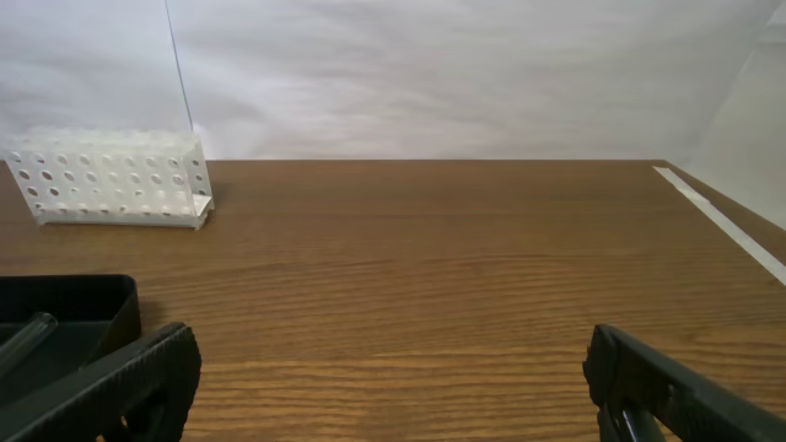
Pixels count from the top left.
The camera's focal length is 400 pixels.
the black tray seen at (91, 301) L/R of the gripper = Left
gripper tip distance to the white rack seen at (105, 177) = 44.4cm
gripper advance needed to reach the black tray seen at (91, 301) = 14.3cm
